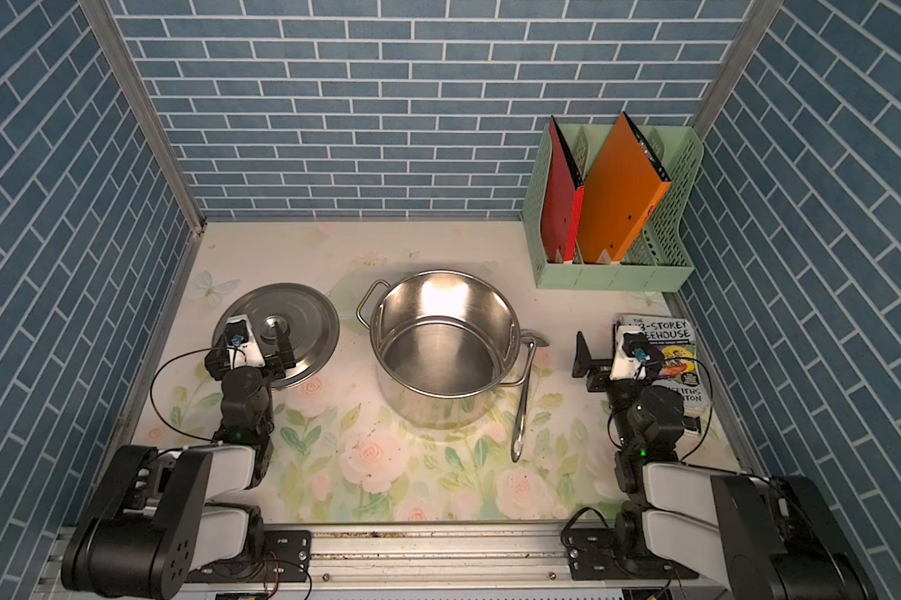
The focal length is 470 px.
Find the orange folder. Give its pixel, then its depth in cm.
(620, 193), 101.9 cm
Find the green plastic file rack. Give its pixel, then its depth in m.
(658, 257), 1.152 m
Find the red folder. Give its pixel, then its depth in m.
(561, 212), 1.035 m
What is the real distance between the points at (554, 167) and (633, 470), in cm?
60.7
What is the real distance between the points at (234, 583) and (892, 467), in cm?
95.1
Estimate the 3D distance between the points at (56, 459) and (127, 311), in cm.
29.4
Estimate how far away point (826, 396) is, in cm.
75.0
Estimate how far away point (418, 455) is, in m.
0.854
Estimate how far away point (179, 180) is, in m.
1.136
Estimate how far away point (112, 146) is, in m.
0.920
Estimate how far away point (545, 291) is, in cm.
108.6
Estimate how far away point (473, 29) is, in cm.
89.0
